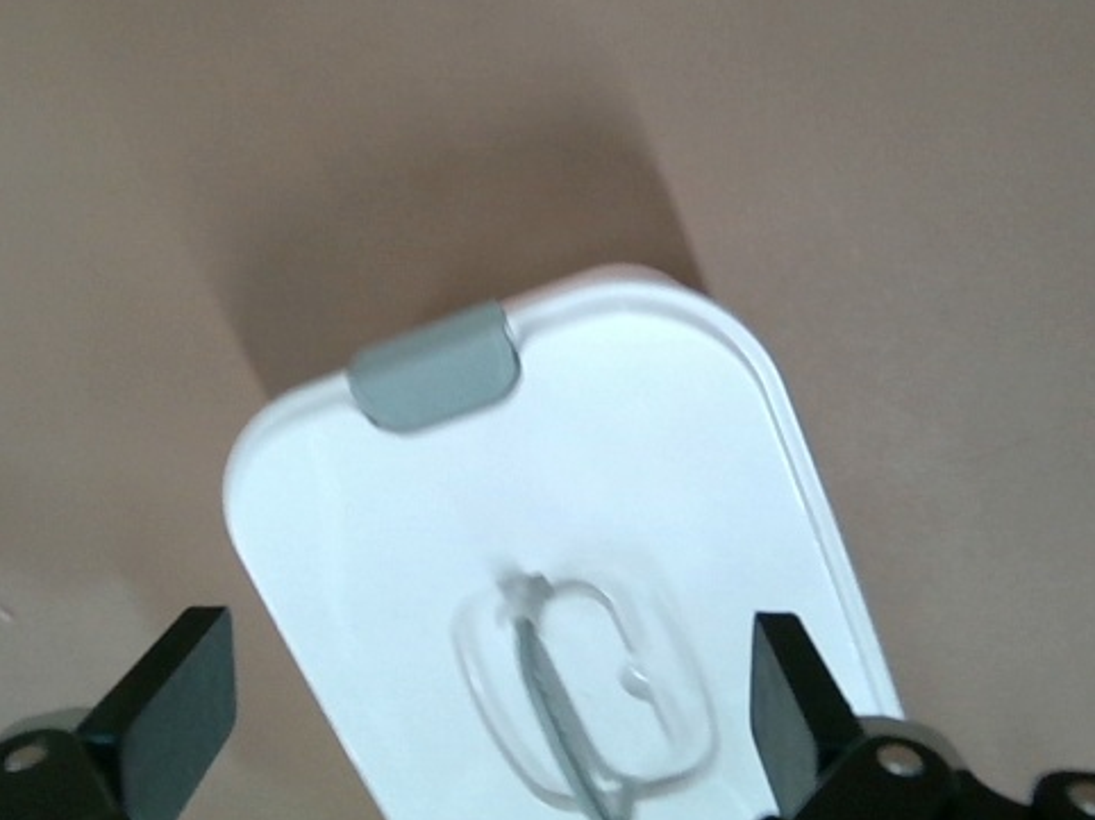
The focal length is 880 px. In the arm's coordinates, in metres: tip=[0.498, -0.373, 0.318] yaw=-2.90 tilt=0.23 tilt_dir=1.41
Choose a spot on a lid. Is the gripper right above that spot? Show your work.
Lid: pixel (519, 532)
Where the gripper would land: (559, 360)
Gap right in the picture ≈ -0.017 m
Gap up in the picture ≈ -0.074 m
Picture right, in the arm's axes = (cos(yaw), sin(yaw)) = (cos(-2.90), sin(-2.90)) = (-0.971, -0.239)
Picture up, in the arm's axes = (-sin(yaw), cos(yaw)) = (0.239, -0.971)
Move = gap right × picture right + gap up × picture up = -0.017 × (-0.971, -0.239) + (-0.074) × (0.239, -0.971) = (-0.001, 0.076) m
Goal = tip + move = (0.498, -0.373) + (-0.001, 0.076) = (0.497, -0.297) m
Length of the move = √((-0.001)² + 0.076²) = 0.076 m
Lined up (within 0.02 m)? 0.076 ≥ 0.02, so no
